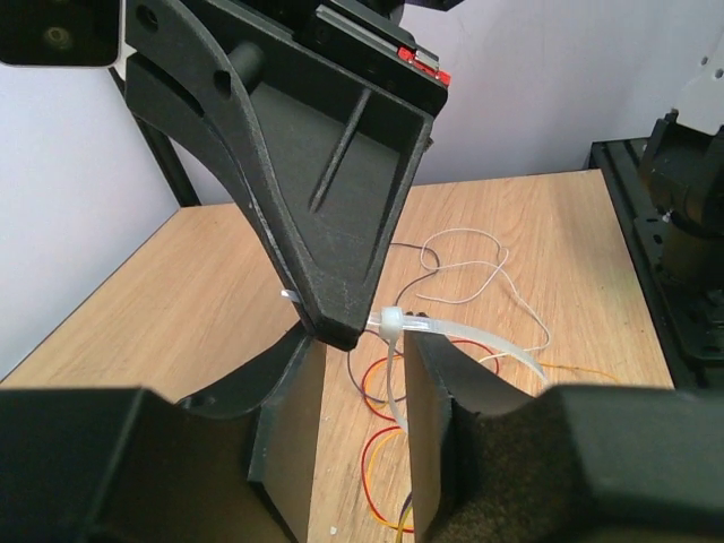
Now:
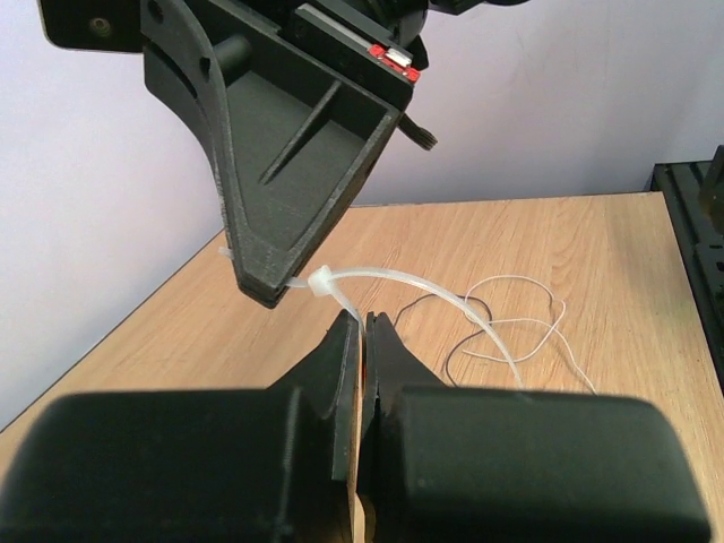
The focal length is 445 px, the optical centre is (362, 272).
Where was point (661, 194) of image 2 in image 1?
[599, 171]
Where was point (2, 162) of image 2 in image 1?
out of view
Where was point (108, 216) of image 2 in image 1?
[28, 217]
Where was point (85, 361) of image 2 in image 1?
[11, 378]
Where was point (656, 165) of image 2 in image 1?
[593, 143]
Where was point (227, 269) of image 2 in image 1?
[169, 268]
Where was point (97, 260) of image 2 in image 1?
[19, 266]
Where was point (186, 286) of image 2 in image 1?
[123, 289]
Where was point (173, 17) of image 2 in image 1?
moved
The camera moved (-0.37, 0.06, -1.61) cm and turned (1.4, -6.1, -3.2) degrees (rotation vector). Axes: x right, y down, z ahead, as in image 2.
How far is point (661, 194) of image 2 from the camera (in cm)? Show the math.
In image 1: (599, 171)
Lens distortion: small
Corrected for the turn = (599, 171) rotated by (-1.4, 6.1, 3.2) degrees = (668, 192)
Disparity in x = 668 - 661 = 7 px, too small to triangulate
Estimated depth ≈ 57.2 cm
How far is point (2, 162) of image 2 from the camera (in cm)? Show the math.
In image 1: out of view, so can't triangulate
Estimated depth ≈ 54.1 cm
